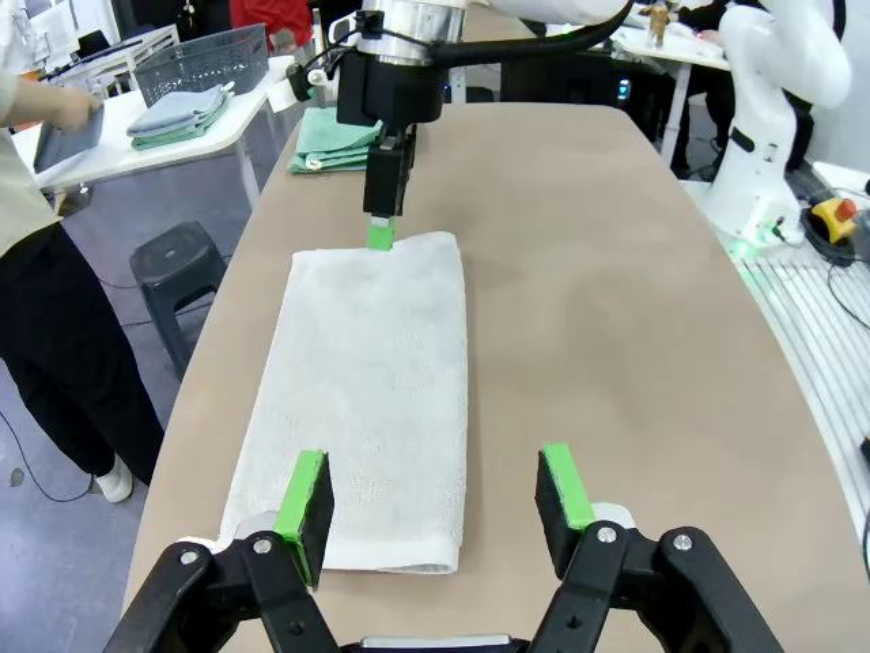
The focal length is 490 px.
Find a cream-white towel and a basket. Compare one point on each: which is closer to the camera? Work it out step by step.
Cream-white towel: at (366, 380), depth ≈ 42.3 cm
Basket: at (207, 63), depth ≈ 90.9 cm
Compare the depths: 42.3 < 90.9
Closer: cream-white towel
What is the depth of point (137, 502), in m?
1.247
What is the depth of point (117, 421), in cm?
93.6
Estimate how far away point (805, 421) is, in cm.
36.3
